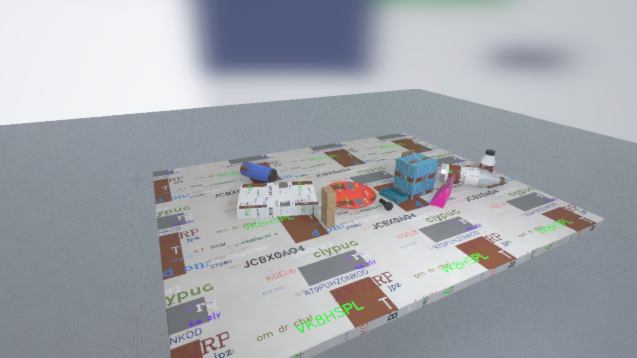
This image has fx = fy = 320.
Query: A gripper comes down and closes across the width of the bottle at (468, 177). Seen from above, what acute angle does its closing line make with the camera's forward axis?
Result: About 19°
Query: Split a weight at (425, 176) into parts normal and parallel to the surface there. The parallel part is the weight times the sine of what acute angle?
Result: About 90°
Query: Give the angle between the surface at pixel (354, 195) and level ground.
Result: About 0°
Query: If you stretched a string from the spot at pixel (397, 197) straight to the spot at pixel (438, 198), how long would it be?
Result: About 12.8 cm
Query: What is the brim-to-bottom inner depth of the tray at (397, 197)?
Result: About 1.3 cm
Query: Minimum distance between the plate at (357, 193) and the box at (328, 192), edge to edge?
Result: About 5.8 cm
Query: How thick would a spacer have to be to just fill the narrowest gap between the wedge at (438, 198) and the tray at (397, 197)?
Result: About 6.6 cm
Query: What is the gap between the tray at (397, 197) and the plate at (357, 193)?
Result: About 1.9 cm
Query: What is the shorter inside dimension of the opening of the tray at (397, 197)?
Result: About 5.0 cm
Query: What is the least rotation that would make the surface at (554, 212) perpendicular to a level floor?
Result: About 90°
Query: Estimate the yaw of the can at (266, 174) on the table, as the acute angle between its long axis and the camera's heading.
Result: About 61°
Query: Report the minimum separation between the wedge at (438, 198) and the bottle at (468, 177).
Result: About 5.3 cm
